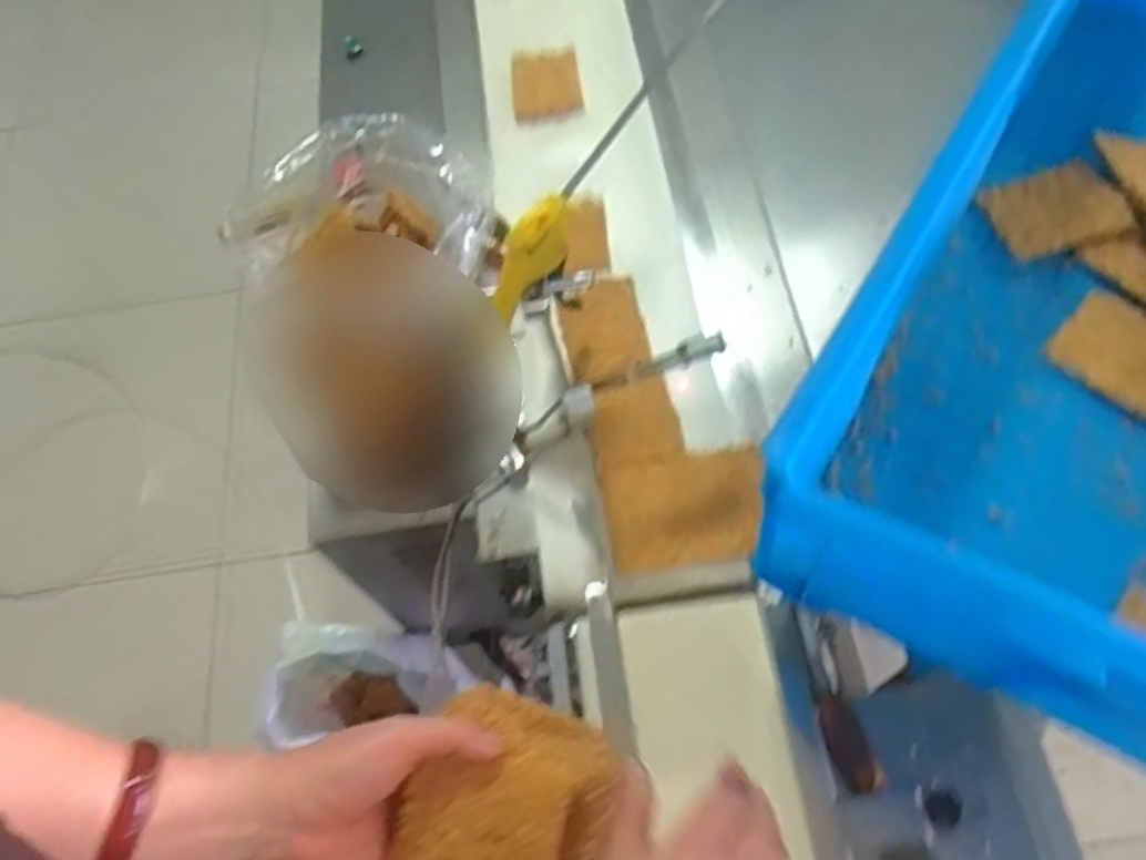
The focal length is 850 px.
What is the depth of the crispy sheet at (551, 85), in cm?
89.0
